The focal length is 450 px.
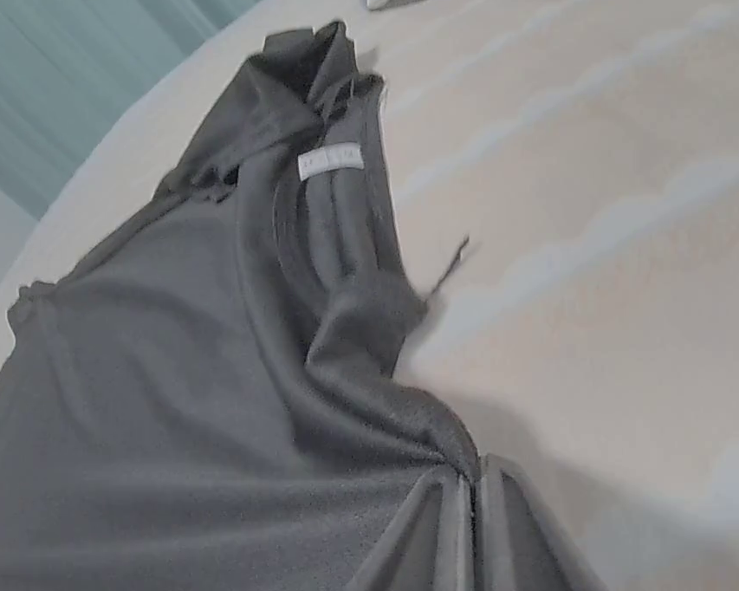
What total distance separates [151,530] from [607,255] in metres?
0.192

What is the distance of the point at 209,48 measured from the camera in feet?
3.479

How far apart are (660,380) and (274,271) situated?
14.6 cm

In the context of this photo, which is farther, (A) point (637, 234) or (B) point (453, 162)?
(B) point (453, 162)

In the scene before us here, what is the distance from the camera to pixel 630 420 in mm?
91

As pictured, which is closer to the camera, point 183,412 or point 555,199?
point 555,199

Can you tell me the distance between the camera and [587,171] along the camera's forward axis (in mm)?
136

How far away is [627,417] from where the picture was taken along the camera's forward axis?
3.64 inches

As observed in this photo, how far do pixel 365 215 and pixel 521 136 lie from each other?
0.236 feet

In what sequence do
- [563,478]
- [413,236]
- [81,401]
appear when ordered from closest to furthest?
[563,478] < [413,236] < [81,401]

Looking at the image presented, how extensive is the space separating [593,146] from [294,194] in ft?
0.469

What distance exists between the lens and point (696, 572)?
0.067 metres

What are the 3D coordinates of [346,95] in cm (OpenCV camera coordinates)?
(-1.8, -12.4, 26.8)

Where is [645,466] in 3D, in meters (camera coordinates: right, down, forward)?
(0.058, 0.040, 0.084)

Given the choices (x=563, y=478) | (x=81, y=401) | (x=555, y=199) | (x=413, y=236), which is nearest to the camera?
(x=563, y=478)

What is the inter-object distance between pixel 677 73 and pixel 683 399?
0.127 metres

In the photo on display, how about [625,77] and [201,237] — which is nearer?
[625,77]

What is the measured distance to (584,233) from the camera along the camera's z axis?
125 millimetres

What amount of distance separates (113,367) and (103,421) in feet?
0.114

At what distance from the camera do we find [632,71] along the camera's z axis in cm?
14.6

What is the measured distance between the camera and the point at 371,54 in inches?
12.42

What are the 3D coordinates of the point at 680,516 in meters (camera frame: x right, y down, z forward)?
(0.061, 0.048, 0.074)

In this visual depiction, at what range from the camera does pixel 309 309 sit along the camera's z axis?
169 millimetres
